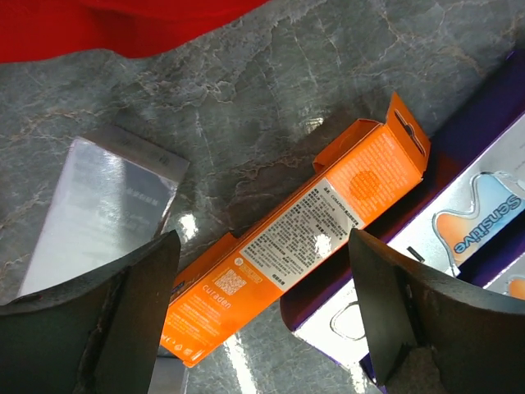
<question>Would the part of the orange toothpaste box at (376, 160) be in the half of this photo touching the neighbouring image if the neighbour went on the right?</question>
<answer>yes</answer>
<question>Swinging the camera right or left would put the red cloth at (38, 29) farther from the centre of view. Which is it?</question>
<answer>right</answer>
